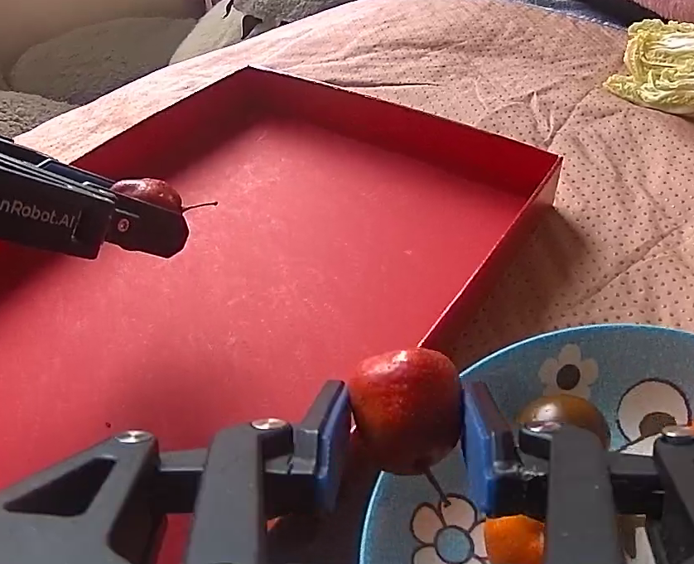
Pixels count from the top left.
Would you say the spot at (x=341, y=12) or the spot at (x=592, y=105) is farther from the camera?
A: the spot at (x=341, y=12)
B: the spot at (x=592, y=105)
A
farther from camera: the spot at (x=476, y=297) than the spot at (x=518, y=118)?
A: Yes
B: No
B
Compute the depth difference, the spot at (x=300, y=146) minus the spot at (x=272, y=306).
A: 16.0 centimetres
B: 10.6 centimetres
B
